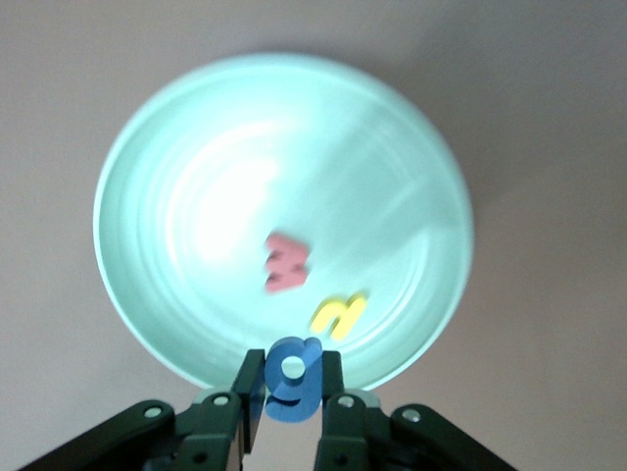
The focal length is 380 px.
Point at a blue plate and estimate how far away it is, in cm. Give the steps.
Position in the image: (256, 147)
Opposite edges: (94, 218), (471, 223)
Size in pixels = sqrt((471 - 94)^2 + (223 - 218)^2) = 377 px
Actual size: about 19.2 cm
Depth = focal length * actual size / size in pixels = 380 * 19.2 / 377 = 19.4 cm
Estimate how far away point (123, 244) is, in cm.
21.0
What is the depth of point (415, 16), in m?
0.182
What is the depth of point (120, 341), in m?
0.258
